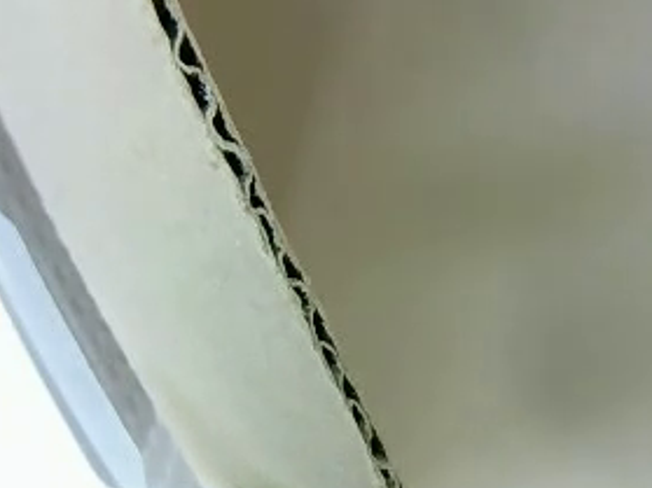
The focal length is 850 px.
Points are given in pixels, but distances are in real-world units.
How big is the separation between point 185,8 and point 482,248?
0.12 meters

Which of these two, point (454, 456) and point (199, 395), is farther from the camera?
point (454, 456)

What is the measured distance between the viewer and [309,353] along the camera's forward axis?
0.12 metres

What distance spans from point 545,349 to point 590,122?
0.08 m

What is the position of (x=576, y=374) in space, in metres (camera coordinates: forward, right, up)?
(0.272, 0.083, -0.043)

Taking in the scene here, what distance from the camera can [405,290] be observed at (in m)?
0.28

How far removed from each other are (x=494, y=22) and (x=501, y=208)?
58 millimetres

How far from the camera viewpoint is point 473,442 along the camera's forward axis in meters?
0.29

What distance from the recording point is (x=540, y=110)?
0.25m

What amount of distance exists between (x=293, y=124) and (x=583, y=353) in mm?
120

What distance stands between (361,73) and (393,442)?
0.417ft

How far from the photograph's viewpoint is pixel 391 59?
0.838 feet

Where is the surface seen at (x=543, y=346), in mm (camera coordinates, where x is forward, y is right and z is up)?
(271, 71, -33)

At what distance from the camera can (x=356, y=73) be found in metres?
0.26

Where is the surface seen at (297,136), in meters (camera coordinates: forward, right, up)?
(0.268, -0.009, 0.034)

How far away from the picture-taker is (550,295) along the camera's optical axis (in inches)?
10.46

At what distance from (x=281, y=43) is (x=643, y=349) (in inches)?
6.01

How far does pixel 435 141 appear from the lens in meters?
0.26

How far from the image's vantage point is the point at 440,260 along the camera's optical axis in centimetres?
27.0
